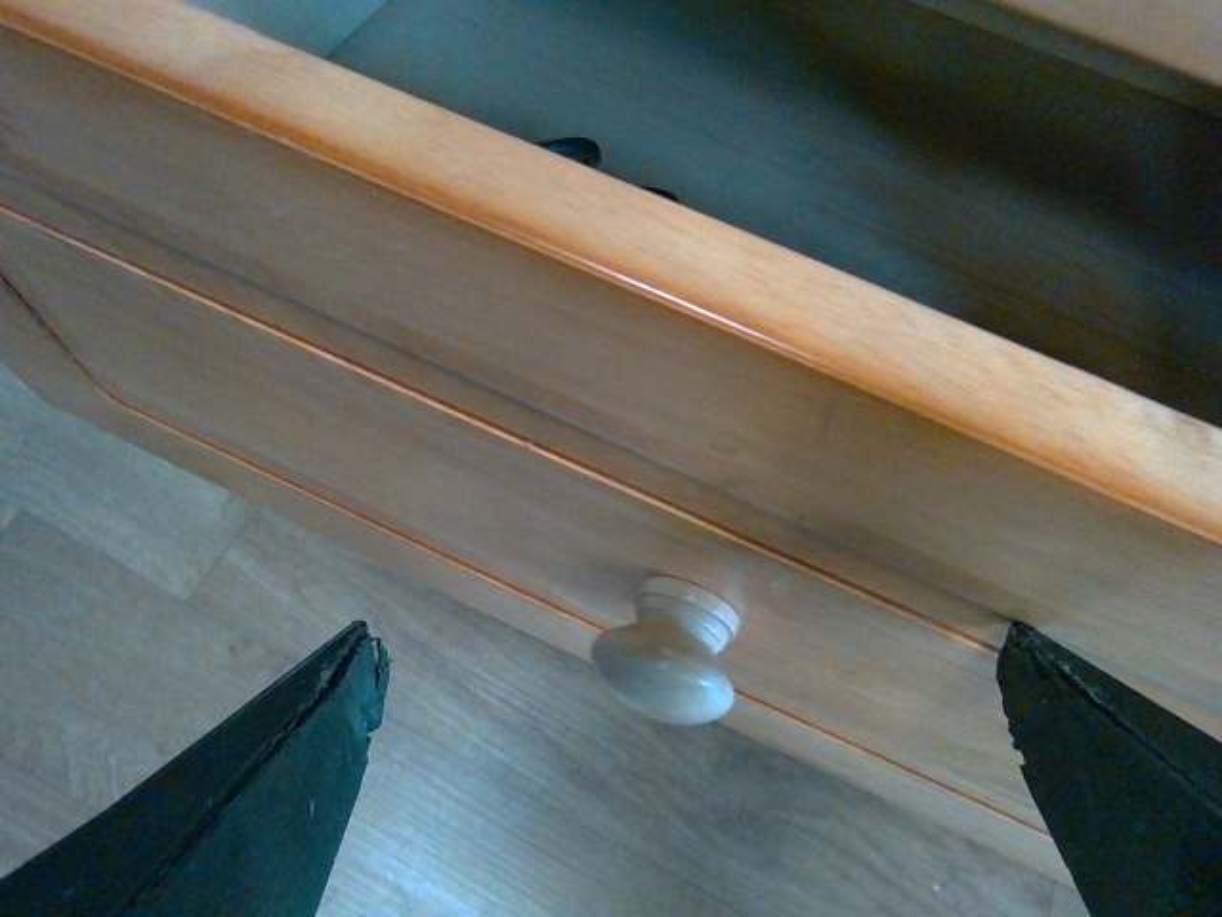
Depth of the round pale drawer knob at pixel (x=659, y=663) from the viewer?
11.1 centimeters
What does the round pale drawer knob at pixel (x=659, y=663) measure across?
1.9 centimeters
